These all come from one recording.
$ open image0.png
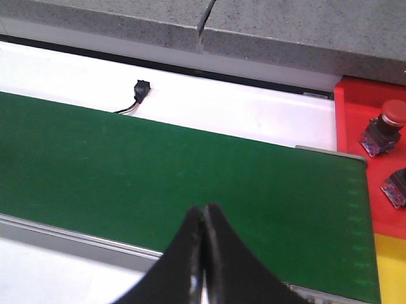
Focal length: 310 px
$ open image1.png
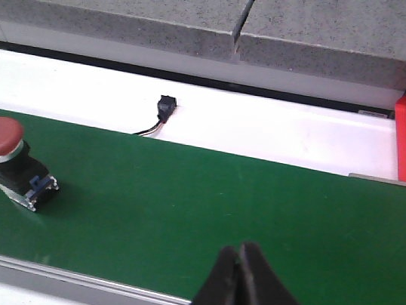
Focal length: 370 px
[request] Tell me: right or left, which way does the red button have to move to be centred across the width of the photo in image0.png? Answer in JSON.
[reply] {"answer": "left"}
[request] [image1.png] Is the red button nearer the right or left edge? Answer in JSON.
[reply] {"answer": "left"}
